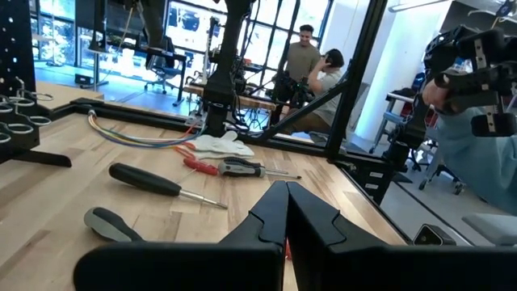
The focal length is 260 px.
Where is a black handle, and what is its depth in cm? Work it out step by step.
Position in the image: (130, 175)
Edges: (110, 168), (178, 192)
Apparent span = √((178 - 110)² + (192 - 168)²) = 72 px
True span ≈ 11.4 cm
Distance from the camera = focal length · true span / apparent span = 260 · 11.4 / 72 = 41.2 cm
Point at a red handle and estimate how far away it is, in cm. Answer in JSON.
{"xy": [195, 164], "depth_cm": 53.3}
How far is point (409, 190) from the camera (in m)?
2.886
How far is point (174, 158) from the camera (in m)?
0.556
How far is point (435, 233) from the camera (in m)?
0.408
